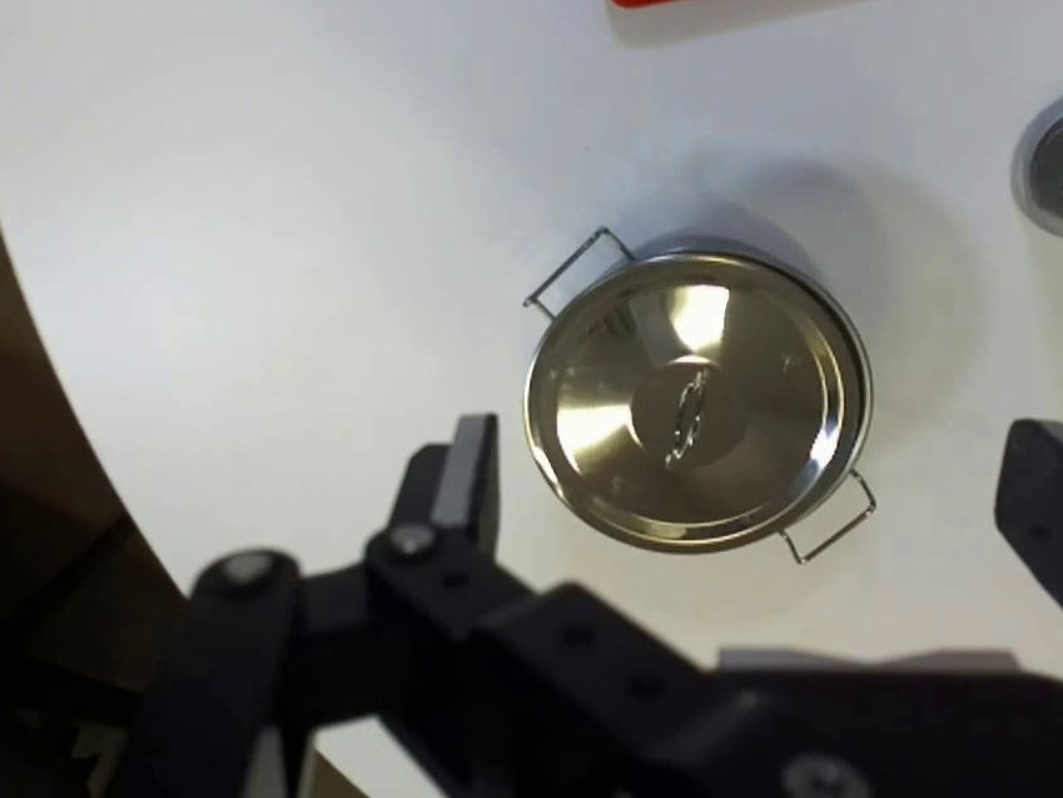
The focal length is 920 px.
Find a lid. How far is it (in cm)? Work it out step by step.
Location: (698, 405)
Edge pixels: (525, 402), (870, 402)
Size in pixels = 870 − 525 = 345 px
Actual size ≈ 10.5 cm
Distance = focal length × actual size ÷ size in pixels = 920 × 10.5 ÷ 345 = 28.0 cm
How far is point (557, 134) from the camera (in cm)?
29.1
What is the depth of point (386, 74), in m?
0.289
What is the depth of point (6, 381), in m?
1.253
